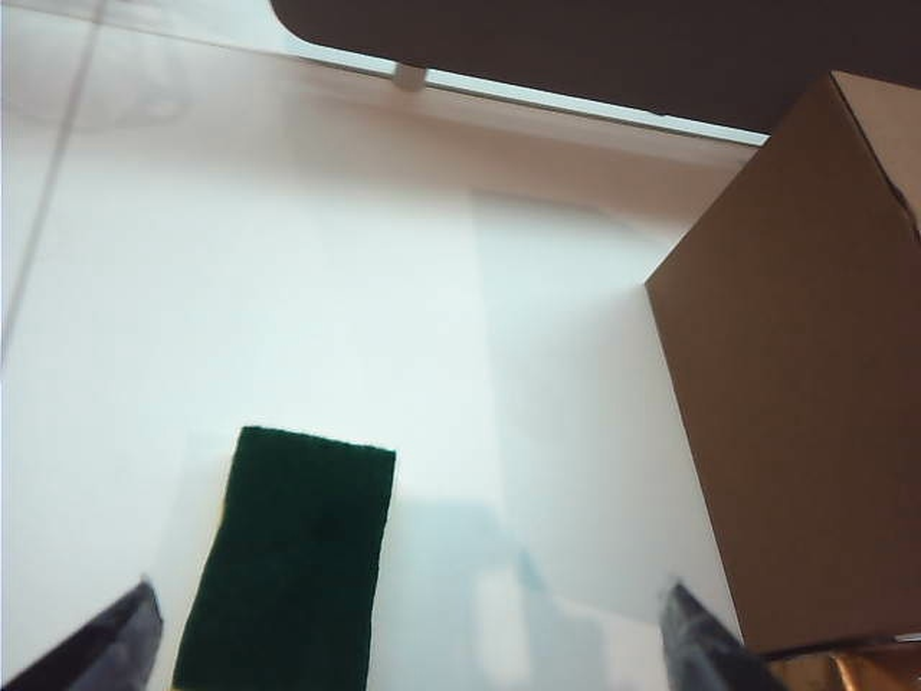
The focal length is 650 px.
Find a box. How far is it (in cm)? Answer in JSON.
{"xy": [785, 301], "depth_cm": 32.2}
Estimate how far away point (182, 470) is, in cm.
29.6
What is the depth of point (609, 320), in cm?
42.8
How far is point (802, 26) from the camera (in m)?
0.46
